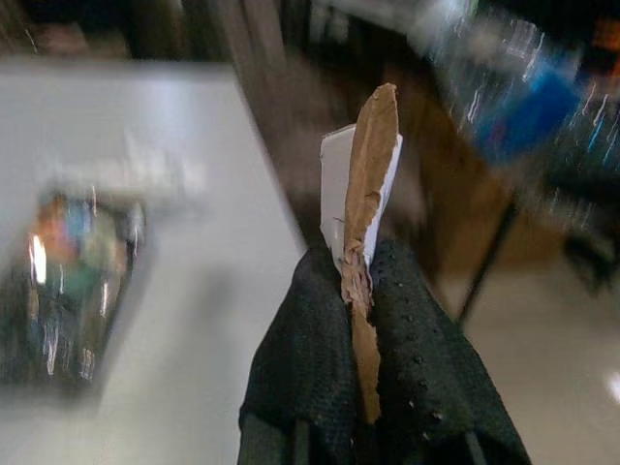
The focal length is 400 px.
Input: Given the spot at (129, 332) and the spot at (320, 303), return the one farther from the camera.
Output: the spot at (129, 332)
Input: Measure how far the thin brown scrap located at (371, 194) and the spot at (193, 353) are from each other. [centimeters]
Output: approximately 15.6 centimetres
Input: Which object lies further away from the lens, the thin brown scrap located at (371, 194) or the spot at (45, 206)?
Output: the spot at (45, 206)
